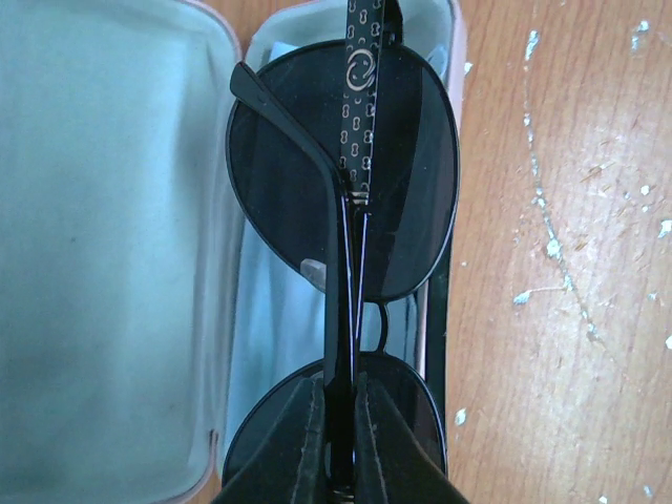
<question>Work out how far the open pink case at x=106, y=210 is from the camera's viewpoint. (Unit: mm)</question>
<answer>about 130 millimetres</answer>
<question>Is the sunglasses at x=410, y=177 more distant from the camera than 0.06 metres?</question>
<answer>yes</answer>
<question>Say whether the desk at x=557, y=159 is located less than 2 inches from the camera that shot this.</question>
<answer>no</answer>
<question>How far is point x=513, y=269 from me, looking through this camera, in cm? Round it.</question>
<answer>about 15 centimetres</answer>
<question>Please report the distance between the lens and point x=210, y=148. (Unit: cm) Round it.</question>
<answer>about 14 centimetres</answer>
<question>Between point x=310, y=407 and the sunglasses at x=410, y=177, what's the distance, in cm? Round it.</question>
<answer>about 5 centimetres</answer>
